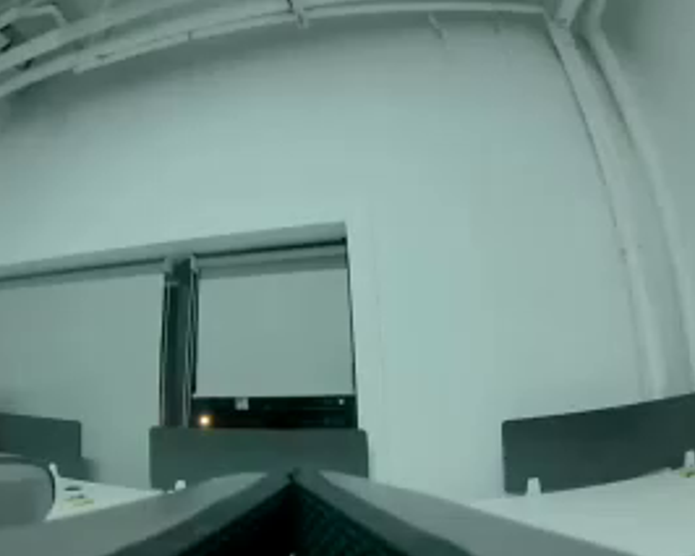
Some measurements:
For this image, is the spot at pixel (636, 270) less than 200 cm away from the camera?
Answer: Yes.
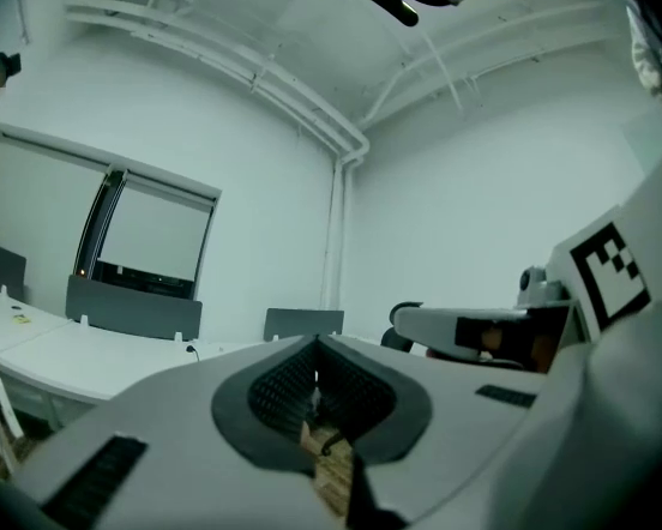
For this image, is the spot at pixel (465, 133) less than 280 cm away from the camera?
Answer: Yes.
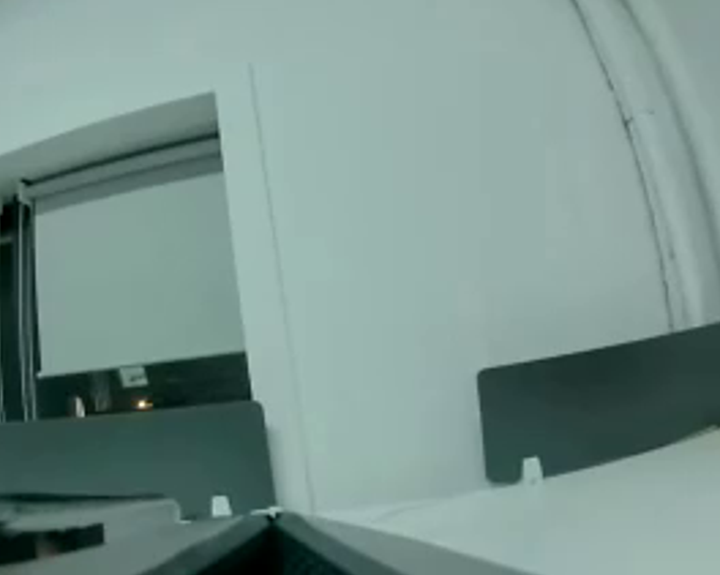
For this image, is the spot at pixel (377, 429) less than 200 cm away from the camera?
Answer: Yes.
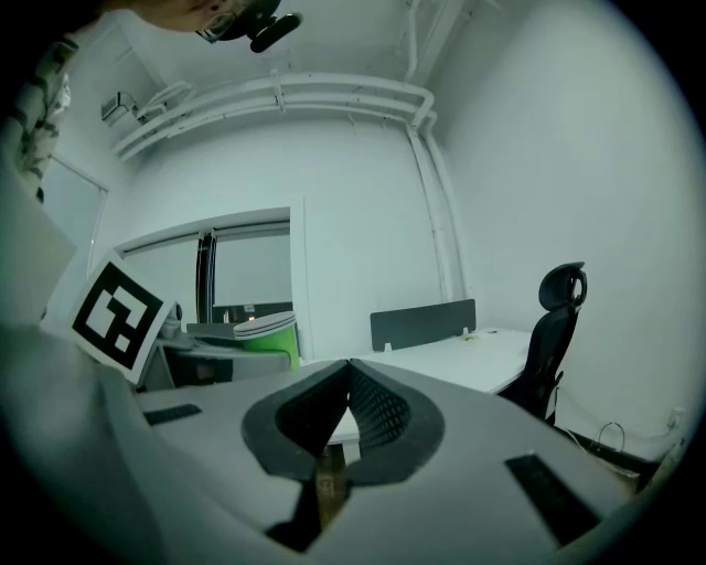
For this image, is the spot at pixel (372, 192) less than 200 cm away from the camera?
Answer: Yes.
